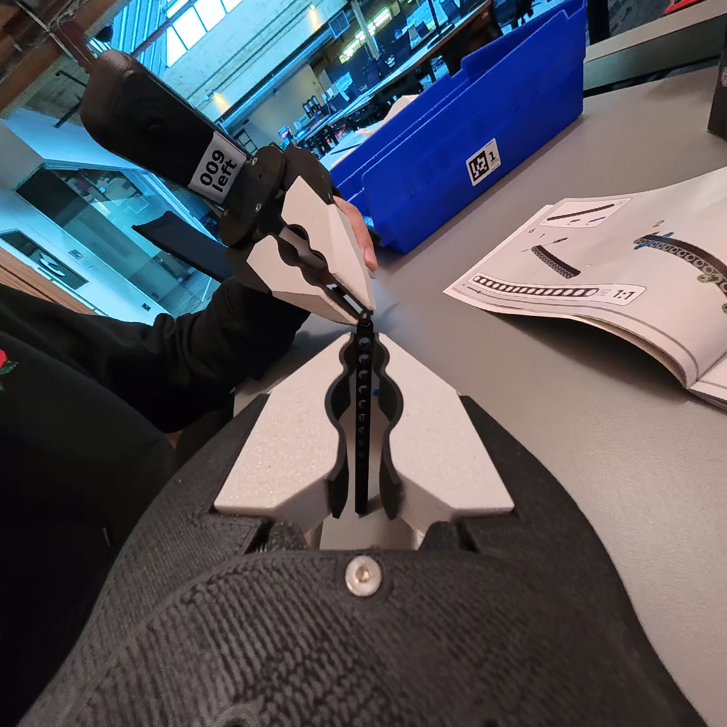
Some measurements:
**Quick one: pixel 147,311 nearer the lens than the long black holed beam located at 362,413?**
no

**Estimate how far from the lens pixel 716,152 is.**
0.21 metres or so.

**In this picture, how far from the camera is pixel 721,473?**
Roughly 0.11 metres from the viewpoint.

